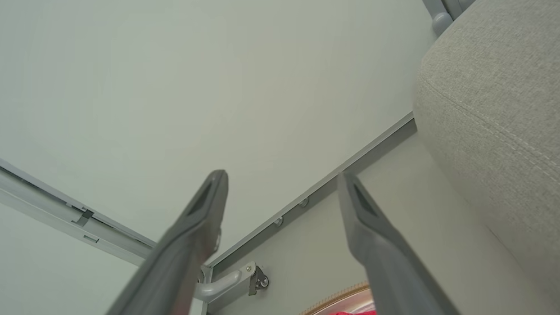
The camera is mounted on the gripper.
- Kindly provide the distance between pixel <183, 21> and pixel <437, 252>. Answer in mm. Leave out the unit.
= 670
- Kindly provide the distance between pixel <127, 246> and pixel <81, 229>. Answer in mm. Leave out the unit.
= 144
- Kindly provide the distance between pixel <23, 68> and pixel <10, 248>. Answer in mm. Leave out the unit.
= 376
